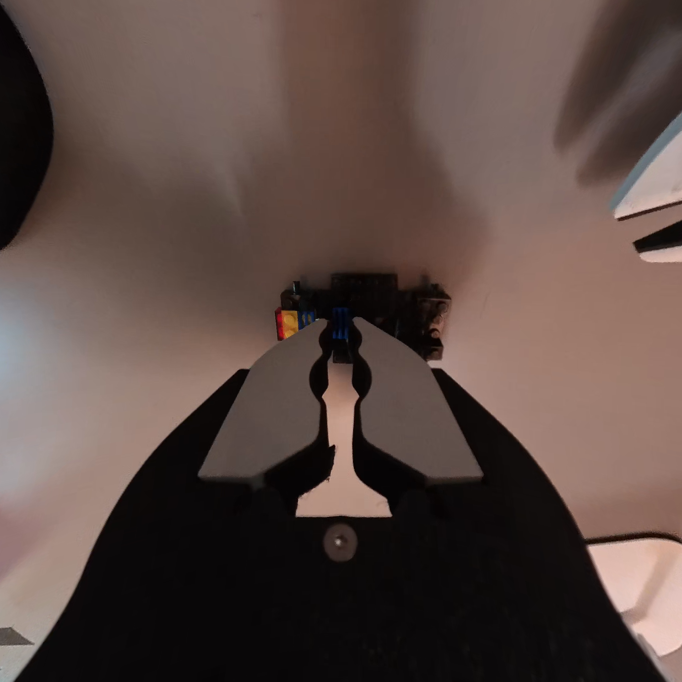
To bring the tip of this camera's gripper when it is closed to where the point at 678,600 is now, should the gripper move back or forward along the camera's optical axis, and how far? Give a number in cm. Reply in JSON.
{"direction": "forward", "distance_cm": 7.0}

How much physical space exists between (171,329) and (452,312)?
6.07 inches

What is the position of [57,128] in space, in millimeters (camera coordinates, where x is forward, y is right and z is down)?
(125, -124, -93)

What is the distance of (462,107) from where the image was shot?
0.110 m

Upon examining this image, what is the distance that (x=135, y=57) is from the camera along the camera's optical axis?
0.112 metres

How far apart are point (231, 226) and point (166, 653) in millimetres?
141

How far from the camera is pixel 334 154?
0.121 meters

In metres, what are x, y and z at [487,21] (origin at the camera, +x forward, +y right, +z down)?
(0.100, 0.051, -0.111)

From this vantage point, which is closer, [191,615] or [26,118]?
[191,615]

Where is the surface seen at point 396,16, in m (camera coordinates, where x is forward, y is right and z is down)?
(0.101, 0.020, -0.115)

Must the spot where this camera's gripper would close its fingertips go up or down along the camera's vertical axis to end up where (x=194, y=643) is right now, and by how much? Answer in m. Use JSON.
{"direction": "down", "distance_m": 0.050}

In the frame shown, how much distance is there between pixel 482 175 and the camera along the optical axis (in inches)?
4.67

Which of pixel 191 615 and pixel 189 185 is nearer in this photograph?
pixel 191 615

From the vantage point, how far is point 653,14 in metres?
0.095

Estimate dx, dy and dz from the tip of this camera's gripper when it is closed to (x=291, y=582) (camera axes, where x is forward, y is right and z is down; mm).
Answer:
(-99, -8, 46)

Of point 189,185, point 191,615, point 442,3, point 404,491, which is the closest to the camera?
point 191,615

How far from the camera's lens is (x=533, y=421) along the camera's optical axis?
0.546 ft

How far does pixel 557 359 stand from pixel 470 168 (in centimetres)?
10.5

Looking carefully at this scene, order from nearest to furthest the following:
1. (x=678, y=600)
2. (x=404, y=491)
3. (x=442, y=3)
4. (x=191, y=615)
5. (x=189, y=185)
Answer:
(x=191, y=615)
(x=404, y=491)
(x=442, y=3)
(x=189, y=185)
(x=678, y=600)

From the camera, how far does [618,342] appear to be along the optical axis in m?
0.143

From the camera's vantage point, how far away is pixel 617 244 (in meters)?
0.125

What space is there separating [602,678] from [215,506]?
0.063 m

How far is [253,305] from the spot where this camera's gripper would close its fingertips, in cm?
4.8

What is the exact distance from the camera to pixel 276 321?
0.155m

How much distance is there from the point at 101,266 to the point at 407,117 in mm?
165

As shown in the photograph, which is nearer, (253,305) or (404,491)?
(404,491)

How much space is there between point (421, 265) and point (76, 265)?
0.589 feet
